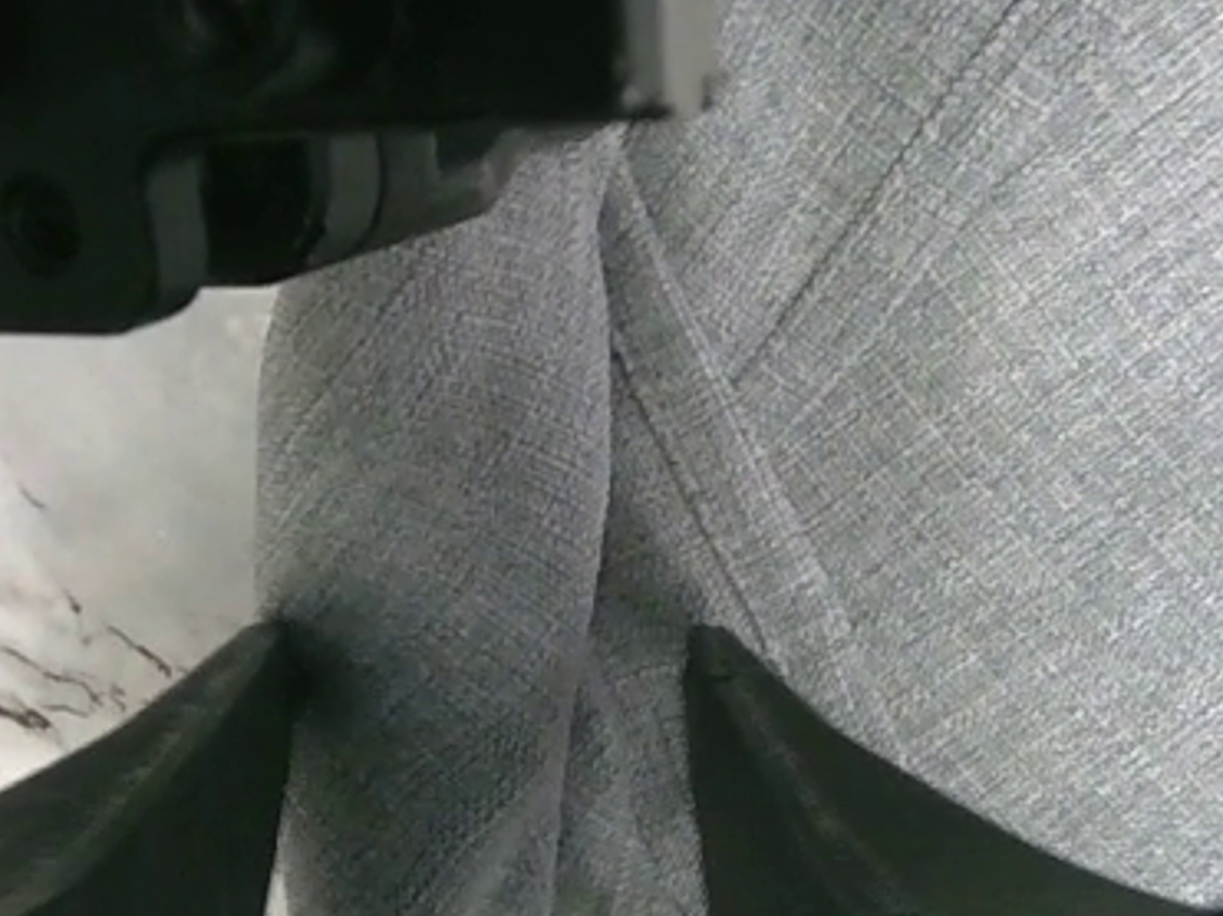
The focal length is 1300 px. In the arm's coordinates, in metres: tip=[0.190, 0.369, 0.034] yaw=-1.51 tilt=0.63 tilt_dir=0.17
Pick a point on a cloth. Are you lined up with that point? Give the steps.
Cloth: at (1076, 357)
Going straight down, the gripper lands at: (493, 624)
Offset right in the image ≈ 0.069 m
Offset up in the image ≈ 0.030 m
Image right, in the arm's axes = (cos(yaw), sin(yaw)) = (cos(-1.51), sin(-1.51)) = (0.061, -0.998)
Image up, in the arm's axes = (-sin(yaw), cos(yaw)) = (0.998, 0.061)
Move = offset right * image right + offset up * image up = 0.069 * (0.061, -0.998) + 0.030 * (0.998, 0.061) = (0.034, -0.067) m
New position = tip + move = (0.190, 0.369) + (0.034, -0.067) = (0.224, 0.302) m
Length of the move = sqrt(0.034^2 + (-0.067)^2) = 0.075 m
Lined up (within 0.02 m)? 0.075 >= 0.02, so no
